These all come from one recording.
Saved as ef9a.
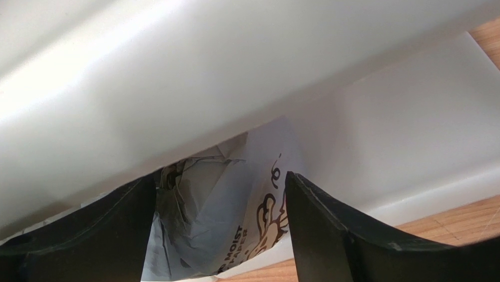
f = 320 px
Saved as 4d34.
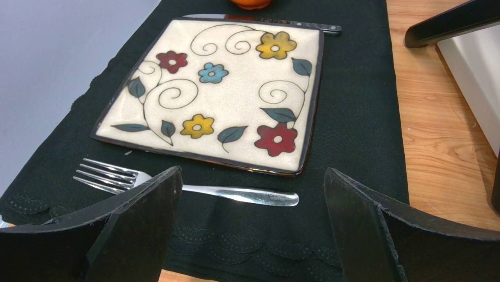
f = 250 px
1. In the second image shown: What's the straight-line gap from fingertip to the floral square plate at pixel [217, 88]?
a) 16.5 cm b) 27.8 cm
a)
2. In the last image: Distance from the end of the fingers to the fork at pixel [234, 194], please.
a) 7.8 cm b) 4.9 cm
a)
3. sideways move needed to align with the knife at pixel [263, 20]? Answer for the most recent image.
right 1.3 cm
